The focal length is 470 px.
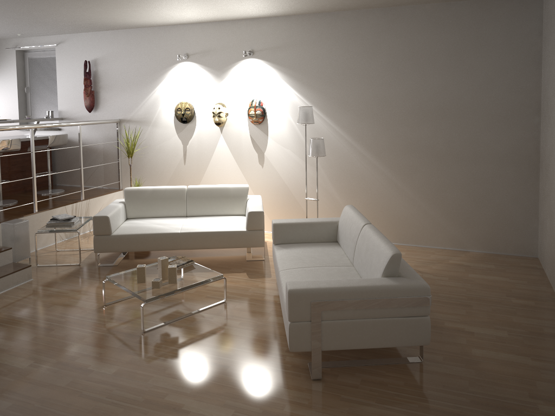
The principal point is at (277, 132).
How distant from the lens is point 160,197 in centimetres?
554

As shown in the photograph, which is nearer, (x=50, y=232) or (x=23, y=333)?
(x=23, y=333)

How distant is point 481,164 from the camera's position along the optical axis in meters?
5.27

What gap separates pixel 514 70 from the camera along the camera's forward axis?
5.09 meters

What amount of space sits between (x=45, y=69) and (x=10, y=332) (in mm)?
5062

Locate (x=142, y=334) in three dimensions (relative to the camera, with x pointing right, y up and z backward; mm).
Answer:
(-1008, -1516, -3553)

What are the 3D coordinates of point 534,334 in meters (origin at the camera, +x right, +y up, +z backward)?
(1.87, -1.48, -3.46)

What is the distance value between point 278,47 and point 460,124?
238 cm

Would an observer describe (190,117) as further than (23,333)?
Yes

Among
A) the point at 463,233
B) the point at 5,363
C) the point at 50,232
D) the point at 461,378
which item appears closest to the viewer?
the point at 461,378

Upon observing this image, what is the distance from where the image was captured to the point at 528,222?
5.14 meters

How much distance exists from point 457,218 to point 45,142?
6.00 m

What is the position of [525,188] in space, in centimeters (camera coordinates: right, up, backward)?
(268, -61, -513)

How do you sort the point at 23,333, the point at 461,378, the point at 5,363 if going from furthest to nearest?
1. the point at 23,333
2. the point at 5,363
3. the point at 461,378

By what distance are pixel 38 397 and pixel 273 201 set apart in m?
3.72

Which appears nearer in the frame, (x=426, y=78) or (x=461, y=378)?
(x=461, y=378)

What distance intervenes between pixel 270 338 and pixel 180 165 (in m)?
3.63

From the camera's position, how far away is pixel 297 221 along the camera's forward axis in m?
4.52

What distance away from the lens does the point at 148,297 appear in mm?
3623

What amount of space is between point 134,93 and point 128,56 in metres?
0.55

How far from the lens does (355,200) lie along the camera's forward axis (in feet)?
19.1

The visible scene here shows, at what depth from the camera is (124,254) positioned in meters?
5.43

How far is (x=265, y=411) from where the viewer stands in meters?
2.65
